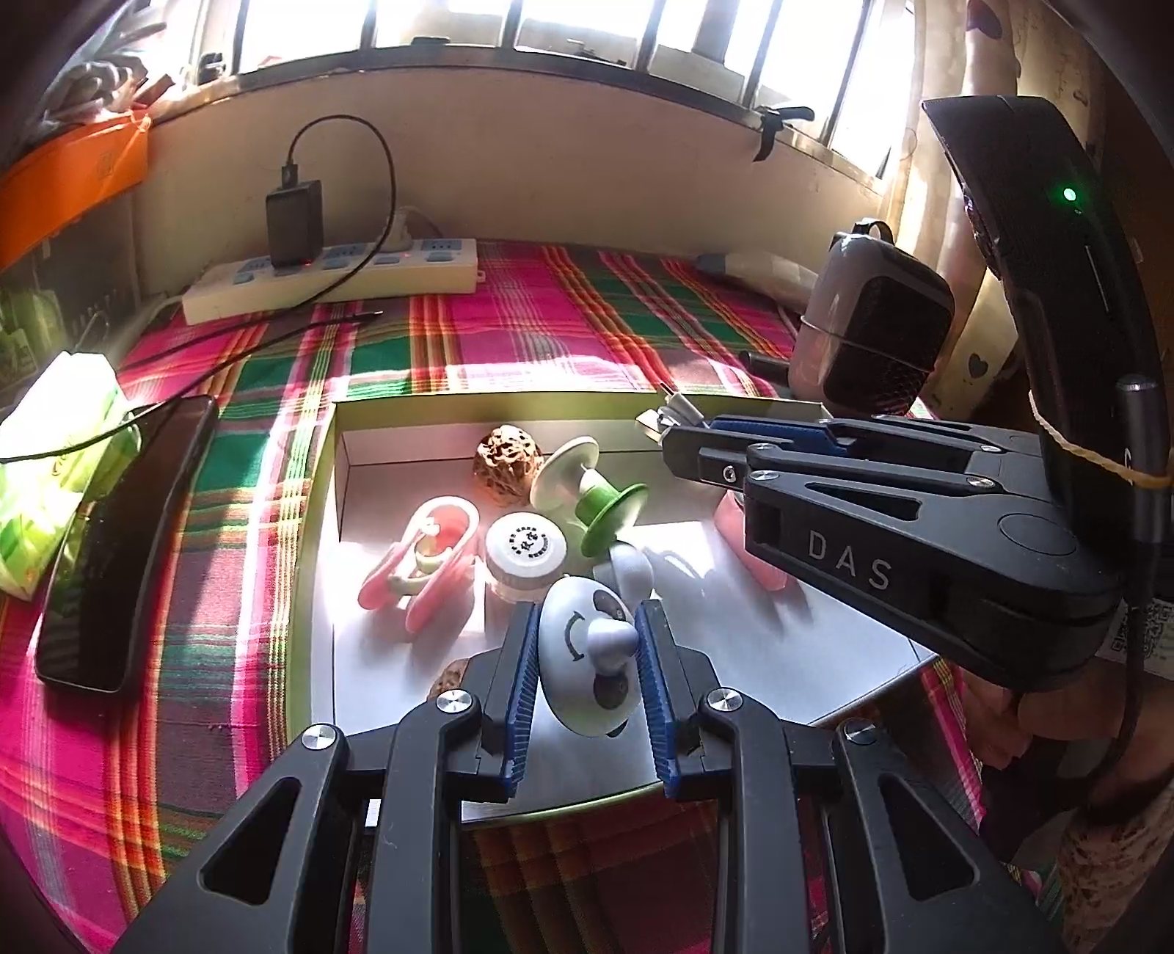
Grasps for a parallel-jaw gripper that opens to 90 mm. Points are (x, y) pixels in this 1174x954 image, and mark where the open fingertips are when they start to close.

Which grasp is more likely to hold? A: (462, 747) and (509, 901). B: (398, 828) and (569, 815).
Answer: A

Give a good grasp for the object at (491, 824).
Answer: [[543, 771], [564, 855]]

